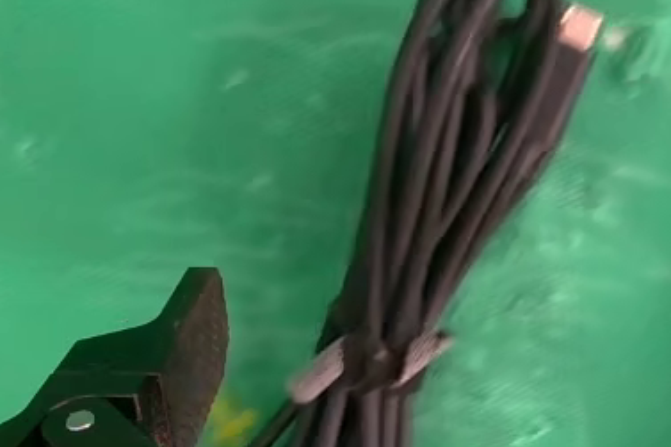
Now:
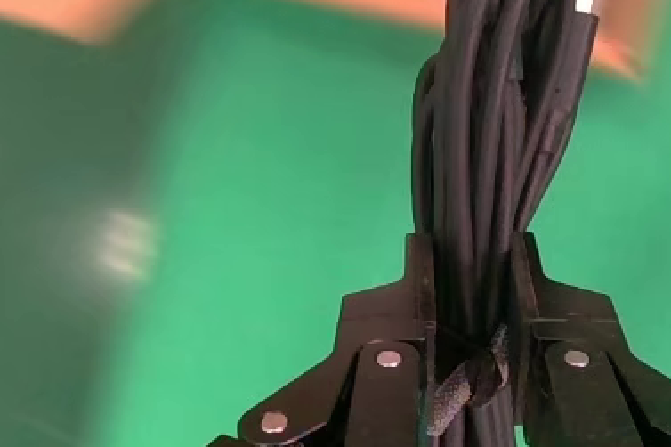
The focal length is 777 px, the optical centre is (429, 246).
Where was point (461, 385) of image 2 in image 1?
moved
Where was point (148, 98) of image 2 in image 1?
out of view
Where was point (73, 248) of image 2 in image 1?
out of view
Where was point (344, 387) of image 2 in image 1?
on the gripper
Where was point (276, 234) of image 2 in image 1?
out of view
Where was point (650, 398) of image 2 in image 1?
on the gripper
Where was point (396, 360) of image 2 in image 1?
on the gripper
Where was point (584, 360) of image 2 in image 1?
on the gripper
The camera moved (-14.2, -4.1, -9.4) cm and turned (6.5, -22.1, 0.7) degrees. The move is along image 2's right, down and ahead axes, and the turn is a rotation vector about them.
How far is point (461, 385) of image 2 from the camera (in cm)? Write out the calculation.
Match in image 1: it moved, so can't triangulate
Depth by eye ≈ 15.5 cm
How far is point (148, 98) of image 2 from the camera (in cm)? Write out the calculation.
Match in image 1: out of view, so can't triangulate
Depth by eye ≈ 35.6 cm
